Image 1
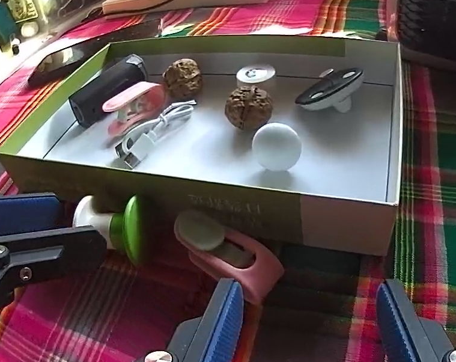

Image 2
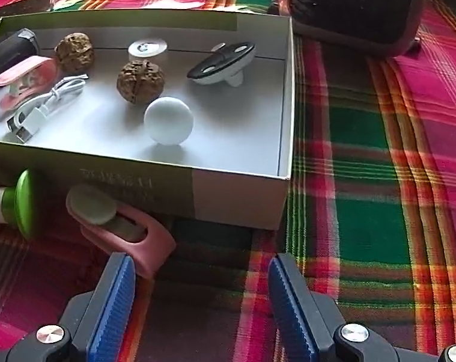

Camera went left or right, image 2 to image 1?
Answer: left
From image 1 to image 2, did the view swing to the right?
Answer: yes
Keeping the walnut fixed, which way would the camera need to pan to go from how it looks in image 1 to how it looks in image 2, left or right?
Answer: right
